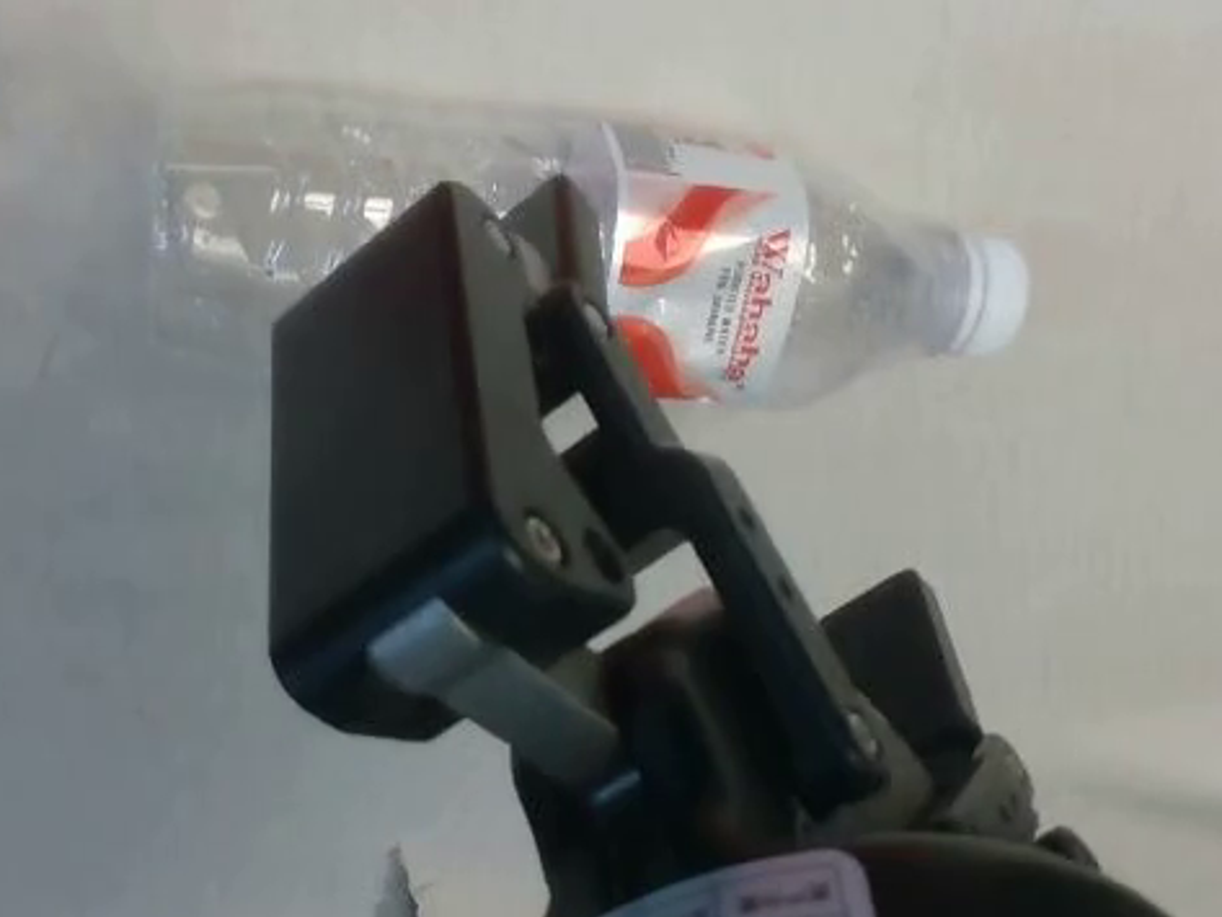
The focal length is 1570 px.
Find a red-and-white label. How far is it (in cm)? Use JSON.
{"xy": [711, 215], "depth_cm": 37.2}
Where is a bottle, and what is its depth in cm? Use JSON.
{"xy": [758, 280], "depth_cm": 37.9}
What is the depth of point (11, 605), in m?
0.47
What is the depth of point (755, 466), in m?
0.48
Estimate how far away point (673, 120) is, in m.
0.41
